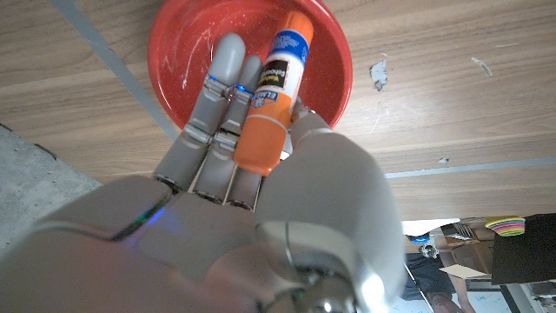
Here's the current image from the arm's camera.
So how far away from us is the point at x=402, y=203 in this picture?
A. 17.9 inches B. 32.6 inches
A

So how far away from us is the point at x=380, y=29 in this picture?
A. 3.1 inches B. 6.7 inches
B

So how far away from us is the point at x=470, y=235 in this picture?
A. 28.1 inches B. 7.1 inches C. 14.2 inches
A

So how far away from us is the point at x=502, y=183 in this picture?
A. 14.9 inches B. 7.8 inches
A

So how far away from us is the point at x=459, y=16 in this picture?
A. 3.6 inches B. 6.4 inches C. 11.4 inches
B

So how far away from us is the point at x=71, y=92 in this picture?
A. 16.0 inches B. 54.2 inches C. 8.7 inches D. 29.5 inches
C

